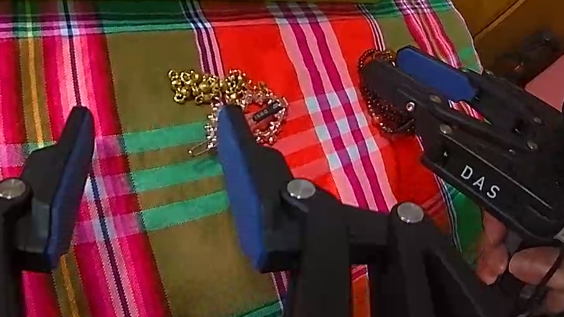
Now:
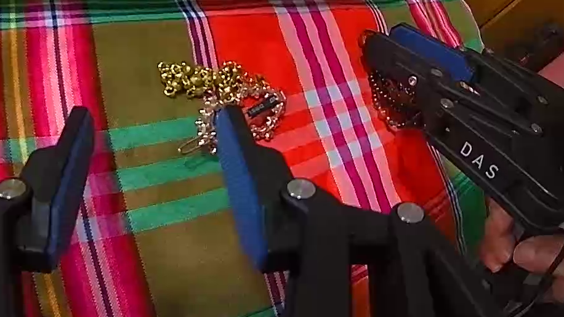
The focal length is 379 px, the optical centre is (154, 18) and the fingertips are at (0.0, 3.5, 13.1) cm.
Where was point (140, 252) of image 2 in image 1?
[153, 250]
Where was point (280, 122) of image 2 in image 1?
[283, 126]
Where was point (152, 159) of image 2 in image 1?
[163, 162]
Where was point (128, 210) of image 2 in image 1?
[142, 210]
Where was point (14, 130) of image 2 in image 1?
[32, 135]
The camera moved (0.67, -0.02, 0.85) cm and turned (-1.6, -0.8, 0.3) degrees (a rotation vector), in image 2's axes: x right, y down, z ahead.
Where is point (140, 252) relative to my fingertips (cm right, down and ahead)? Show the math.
In image 1: (153, 250)
Lens distortion: too large to triangulate
Depth ≈ 11.2 cm
Right of the camera ≈ -0.5 cm
Down from the camera ≈ 8.0 cm
Offset = (right, down, depth) - fingertips = (-0.5, 8.0, 11.2) - (0.0, 3.5, 13.1) = (-0.5, 4.5, -1.9) cm
Between the fingers? no
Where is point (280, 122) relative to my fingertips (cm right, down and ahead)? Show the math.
In image 1: (283, 126)
Lens distortion: too large to triangulate
Depth ≈ 15.6 cm
Right of the camera ≈ 5.6 cm
Down from the camera ≈ 4.6 cm
Offset = (right, down, depth) - fingertips = (5.6, 4.6, 15.6) - (0.0, 3.5, 13.1) = (5.6, 1.1, 2.5) cm
Between the fingers? no
